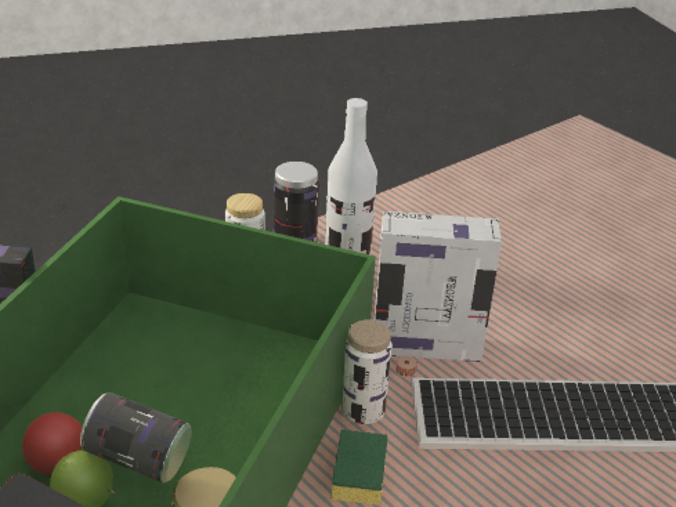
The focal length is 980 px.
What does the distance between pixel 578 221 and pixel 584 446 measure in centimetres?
60.4

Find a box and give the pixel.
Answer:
[437, 283]

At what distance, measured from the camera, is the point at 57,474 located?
3.729 ft

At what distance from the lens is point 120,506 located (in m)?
1.182

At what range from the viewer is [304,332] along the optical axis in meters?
1.464

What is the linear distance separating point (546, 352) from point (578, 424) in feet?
0.572

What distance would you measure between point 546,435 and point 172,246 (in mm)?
607

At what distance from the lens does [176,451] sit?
1129 millimetres

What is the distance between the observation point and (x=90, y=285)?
142.1 centimetres

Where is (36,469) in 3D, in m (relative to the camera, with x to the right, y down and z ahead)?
(-0.364, 0.261, 1.189)

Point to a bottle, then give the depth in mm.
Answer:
(351, 187), 1501 mm

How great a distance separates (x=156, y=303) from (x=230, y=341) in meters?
0.150

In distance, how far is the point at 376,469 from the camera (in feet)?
3.976

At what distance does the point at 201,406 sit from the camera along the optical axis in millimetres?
1333

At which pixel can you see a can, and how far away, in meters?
[136,437], 1.120 meters

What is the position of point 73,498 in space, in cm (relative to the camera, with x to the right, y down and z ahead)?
(-30.3, 28.1, 112.7)

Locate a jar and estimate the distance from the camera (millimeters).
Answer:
[296,201], 1590 millimeters

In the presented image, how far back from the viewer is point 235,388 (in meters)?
1.367
